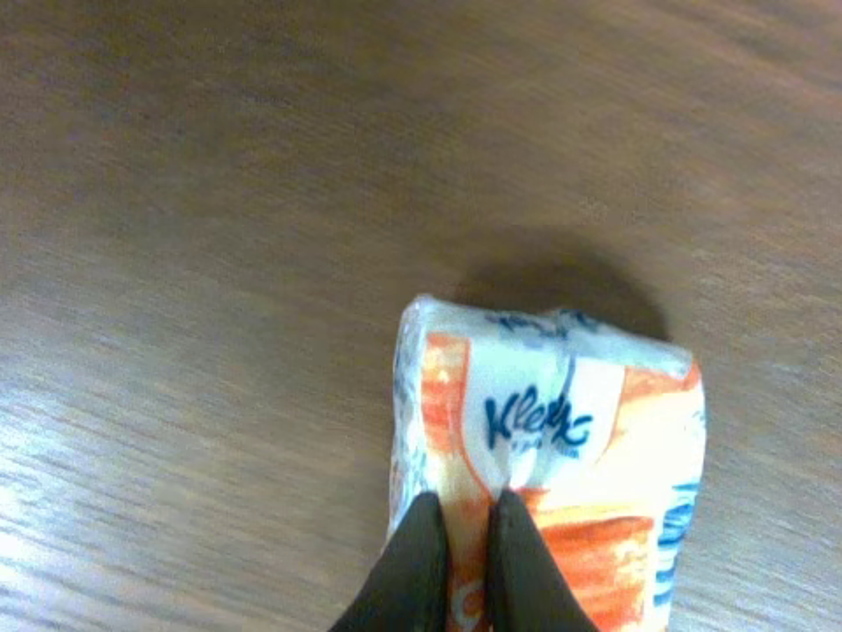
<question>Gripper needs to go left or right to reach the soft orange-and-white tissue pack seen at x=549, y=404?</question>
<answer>right</answer>
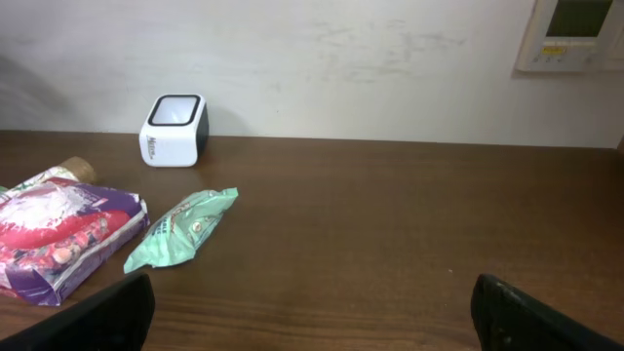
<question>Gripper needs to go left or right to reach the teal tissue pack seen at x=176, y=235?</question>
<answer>left</answer>
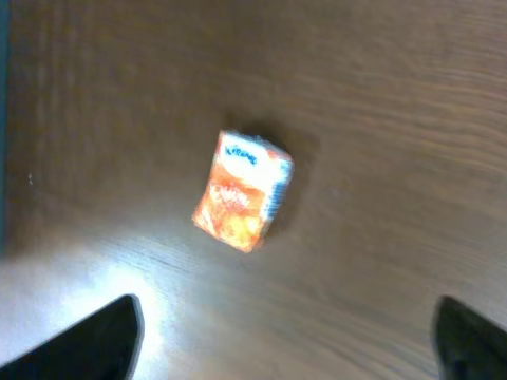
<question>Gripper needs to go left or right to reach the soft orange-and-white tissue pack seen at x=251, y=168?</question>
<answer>left</answer>
